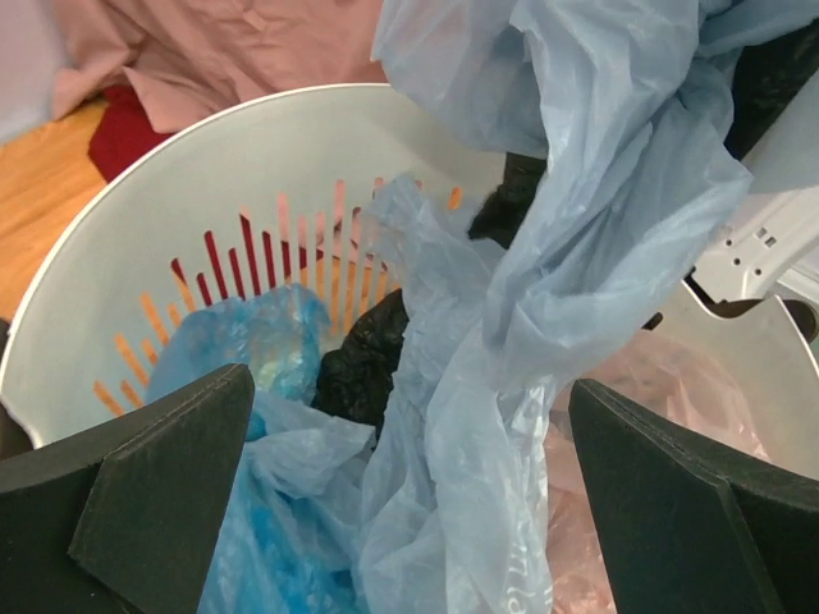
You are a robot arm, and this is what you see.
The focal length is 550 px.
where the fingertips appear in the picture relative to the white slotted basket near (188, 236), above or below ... below
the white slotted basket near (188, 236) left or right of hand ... left
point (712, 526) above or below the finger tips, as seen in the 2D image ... below
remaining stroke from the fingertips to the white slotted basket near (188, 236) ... 14 cm
